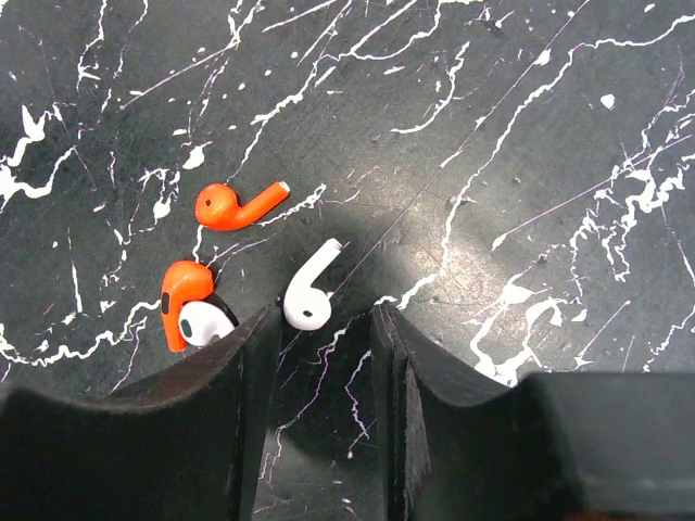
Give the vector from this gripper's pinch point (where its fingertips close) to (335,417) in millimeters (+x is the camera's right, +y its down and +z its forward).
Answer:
(3, 39, 7)

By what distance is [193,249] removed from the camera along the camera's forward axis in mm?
155

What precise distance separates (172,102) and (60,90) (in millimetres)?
42

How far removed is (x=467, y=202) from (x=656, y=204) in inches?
2.59

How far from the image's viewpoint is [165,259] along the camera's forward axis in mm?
156

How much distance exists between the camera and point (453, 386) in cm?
7.5

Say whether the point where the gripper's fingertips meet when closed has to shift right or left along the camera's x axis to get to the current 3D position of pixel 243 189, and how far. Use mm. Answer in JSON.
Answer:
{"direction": "left", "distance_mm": 29}

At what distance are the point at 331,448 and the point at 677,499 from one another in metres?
0.141

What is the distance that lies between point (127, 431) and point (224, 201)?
10.7 cm

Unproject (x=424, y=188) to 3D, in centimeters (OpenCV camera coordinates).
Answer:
(2.7, -2.7, 15.1)

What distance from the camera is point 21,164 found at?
15.7 centimetres

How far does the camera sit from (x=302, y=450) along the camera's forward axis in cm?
15.7

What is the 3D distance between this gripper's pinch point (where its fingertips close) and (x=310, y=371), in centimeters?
2.4

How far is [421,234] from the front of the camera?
0.152m

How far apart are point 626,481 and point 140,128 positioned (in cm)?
16.9

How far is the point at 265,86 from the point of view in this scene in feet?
0.497

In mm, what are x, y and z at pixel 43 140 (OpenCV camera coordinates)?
(-112, -46, 156)

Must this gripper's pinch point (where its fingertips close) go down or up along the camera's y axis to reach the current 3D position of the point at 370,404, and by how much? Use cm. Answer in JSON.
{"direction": "down", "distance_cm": 3.4}

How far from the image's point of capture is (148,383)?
7.8cm

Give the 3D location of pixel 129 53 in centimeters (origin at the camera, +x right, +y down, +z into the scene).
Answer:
(-7.9, -7.6, 15.3)

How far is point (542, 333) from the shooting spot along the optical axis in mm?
151
